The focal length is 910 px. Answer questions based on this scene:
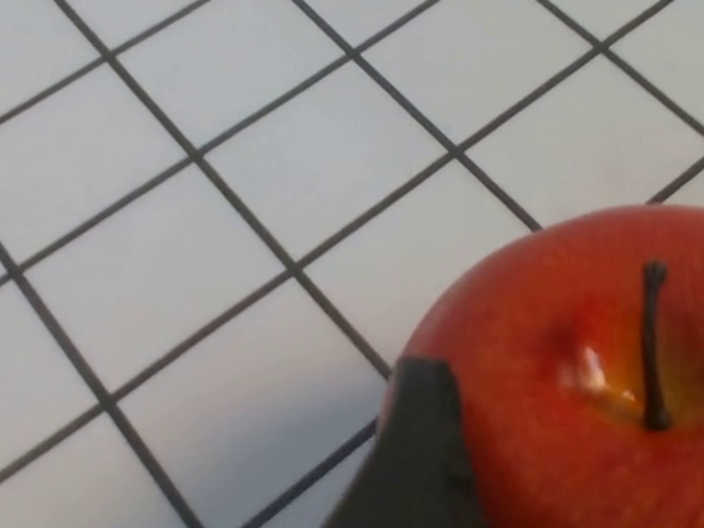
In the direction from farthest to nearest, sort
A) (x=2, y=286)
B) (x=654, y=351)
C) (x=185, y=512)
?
1. (x=2, y=286)
2. (x=185, y=512)
3. (x=654, y=351)

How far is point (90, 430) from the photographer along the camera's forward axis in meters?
0.196

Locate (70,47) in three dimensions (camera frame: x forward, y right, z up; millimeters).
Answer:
(245, -75, 58)

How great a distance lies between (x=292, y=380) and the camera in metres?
0.197

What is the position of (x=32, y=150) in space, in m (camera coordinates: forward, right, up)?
(0.231, -0.080, 0.028)

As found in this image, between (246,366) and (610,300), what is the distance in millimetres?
102

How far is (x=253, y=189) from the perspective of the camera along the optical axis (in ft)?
0.723

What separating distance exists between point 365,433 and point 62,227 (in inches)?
3.50

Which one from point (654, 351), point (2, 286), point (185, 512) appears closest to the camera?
point (654, 351)

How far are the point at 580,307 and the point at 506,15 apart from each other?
0.142 m

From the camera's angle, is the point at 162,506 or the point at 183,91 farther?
the point at 183,91

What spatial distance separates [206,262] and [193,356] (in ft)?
0.076

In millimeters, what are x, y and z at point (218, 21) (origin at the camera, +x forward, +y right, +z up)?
(246, -36, 65)

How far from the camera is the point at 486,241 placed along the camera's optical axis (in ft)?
0.685

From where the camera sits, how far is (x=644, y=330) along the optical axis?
110 millimetres

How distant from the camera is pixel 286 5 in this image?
9.71 inches

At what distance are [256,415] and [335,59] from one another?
97 mm

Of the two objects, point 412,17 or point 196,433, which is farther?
point 412,17

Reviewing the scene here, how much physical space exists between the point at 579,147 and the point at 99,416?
0.413 ft

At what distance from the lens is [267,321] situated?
20.4 cm

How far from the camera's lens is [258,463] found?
7.47 inches

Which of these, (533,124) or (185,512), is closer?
(185,512)

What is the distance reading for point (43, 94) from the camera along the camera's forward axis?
239mm
